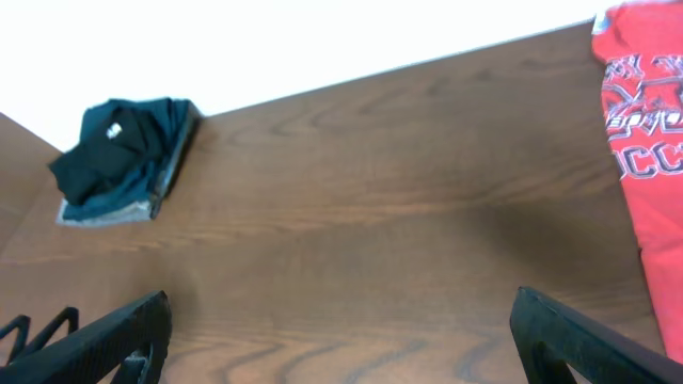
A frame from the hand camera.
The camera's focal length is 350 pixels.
### I'd like the distance from the camera to the spot at pixel (418,66).
[A] 1.331 metres
[B] 0.689 metres
[B]

### From where this photo was taken, how far away is the spot at pixel (342,29)?
[A] 0.632 metres
[B] 0.445 metres
[A]

### Let me know whether the spot at pixel (645,62) is farther from the camera than 0.34 metres.
[A] Yes
[B] No
[A]

### what depth is the spot at pixel (522,344) at
[A] 0.090 metres
[B] 0.152 metres
[A]

### Determine the distance from the spot at pixel (126,44) to the spot at pixel (522,344).
[A] 0.821 metres
[B] 1.262 metres
[A]

### How far would I have to move to get from the spot at pixel (550,134) to the spot at pixel (645,62) in a straight line?
[A] 0.174 metres
[B] 0.347 metres
[A]

### Tell me how far into the scene the spot at pixel (126,44) sits, measured from the camera.
[A] 0.679 metres
[B] 0.310 metres
[C] 1.486 metres
[D] 0.141 metres
[A]

### Range to the spot at pixel (550,134)?
[A] 0.519 metres
[B] 0.252 metres
[C] 0.122 metres
[D] 1.070 metres
[A]

